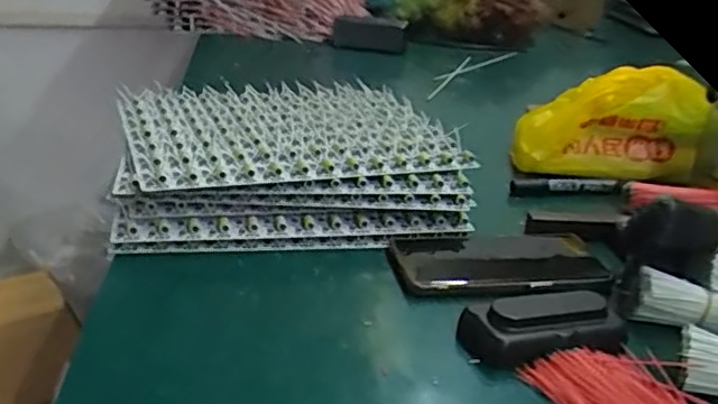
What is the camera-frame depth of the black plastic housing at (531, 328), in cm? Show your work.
Edges: (457, 341), (620, 317)
Physical size across the view: about 10.7 cm
Apparent size = sqrt((620 - 457)^2 + (341 - 317)^2) = 165 px
Focal length: about 680 px
Distance = focal length * physical size / apparent size = 680 * 10.7 / 165 = 44.1 cm
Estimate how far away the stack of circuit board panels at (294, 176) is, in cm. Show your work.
Edges: (116, 169), (478, 162)
Physical size across the view: about 35.6 cm
Apparent size = sqrt((478 - 116)^2 + (169 - 162)^2) = 362 px
Distance = focal length * physical size / apparent size = 680 * 35.6 / 362 = 66.9 cm
